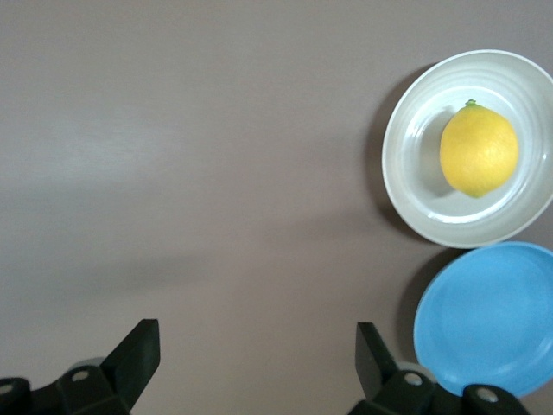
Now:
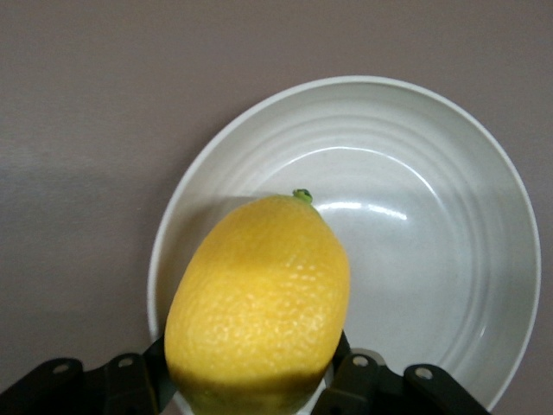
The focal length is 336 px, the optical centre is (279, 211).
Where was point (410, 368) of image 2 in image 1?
on the gripper
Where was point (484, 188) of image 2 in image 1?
[535, 92]
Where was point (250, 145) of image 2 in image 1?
[414, 97]
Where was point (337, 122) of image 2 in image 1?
[452, 76]
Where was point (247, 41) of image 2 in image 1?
[401, 46]
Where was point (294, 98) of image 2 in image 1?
[433, 71]
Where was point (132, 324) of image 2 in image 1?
[368, 191]
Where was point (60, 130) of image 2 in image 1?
[327, 109]
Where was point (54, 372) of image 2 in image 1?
on the gripper
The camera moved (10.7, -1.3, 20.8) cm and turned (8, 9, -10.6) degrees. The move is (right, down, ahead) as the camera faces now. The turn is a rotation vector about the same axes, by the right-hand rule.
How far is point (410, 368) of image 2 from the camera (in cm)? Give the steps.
In image 1: it moves with the camera, so can't triangulate
Estimated depth ≈ 11.1 cm
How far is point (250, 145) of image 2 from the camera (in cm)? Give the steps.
In image 1: (414, 97)
Lens distortion: small
With the camera's turn undone = (414, 97) rotated by (-8, -9, 10.6) degrees = (366, 171)
Disparity in x = 366 - 250 = 116 px
Pixels from centre = 366 - 279 = 87 px
Depth = (focal length · move right - pixels from centre · move ahead) / disparity = (336 · 10.7 - 87 · 20.8) / 116 = (3595.2 - 1809.6) / 116 = 1785.6 / 116 = 15.4 cm
